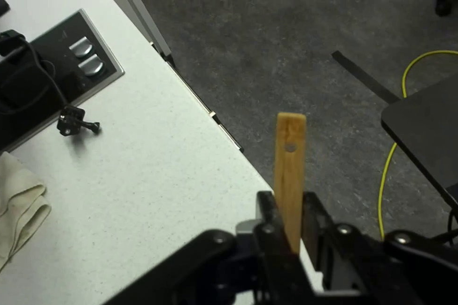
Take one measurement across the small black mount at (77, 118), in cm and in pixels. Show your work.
Actual span ≈ 4.0 cm
Edge pixels: (77, 107), (79, 133)
Span in pixels = √((79 − 77)² + (133 − 107)²) = 26 px
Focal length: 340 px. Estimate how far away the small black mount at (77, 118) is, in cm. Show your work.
Distance from the camera = focal length × actual span ÷ span in pixels = 340 × 4.0 ÷ 26 = 52.3 cm
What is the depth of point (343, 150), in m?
1.459
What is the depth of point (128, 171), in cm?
50.4
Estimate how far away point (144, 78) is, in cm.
60.3
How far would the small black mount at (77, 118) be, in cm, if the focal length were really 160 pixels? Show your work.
Distance from the camera = focal length × actual span ÷ span in pixels = 160 × 4.0 ÷ 26 = 24.6 cm
